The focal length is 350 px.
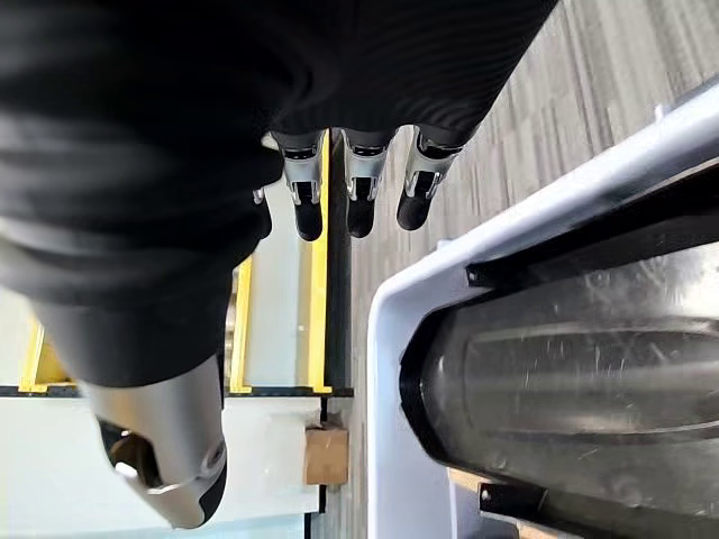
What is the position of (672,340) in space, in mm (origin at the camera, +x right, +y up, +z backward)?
(131, -21, -141)

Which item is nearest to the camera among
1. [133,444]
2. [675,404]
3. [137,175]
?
[137,175]

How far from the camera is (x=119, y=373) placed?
0.199 ft

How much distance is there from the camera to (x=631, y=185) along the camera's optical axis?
0.466 ft

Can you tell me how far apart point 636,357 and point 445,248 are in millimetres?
127

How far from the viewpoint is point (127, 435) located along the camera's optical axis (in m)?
0.069

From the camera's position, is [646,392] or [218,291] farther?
[646,392]

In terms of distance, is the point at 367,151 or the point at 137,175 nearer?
the point at 137,175

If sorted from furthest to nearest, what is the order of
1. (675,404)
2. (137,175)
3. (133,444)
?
(675,404), (133,444), (137,175)

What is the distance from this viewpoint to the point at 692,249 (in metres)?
0.135

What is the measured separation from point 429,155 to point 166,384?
117mm

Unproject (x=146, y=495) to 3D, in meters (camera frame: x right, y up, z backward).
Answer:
(-0.042, -0.045, -0.077)

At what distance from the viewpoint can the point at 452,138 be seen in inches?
4.22

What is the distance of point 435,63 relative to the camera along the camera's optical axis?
6.8 cm

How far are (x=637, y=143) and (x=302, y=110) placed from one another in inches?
5.37

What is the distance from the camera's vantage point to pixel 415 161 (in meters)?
0.146

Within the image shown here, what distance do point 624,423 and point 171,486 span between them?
0.178m

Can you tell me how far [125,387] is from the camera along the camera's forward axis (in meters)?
0.062

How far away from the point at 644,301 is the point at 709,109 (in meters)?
0.074

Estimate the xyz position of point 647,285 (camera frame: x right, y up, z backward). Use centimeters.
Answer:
(12.8, 0.1, -15.0)

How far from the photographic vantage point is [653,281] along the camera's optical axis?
0.148 metres

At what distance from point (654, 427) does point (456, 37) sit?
6.61 inches

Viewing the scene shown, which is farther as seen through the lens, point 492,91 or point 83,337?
point 492,91
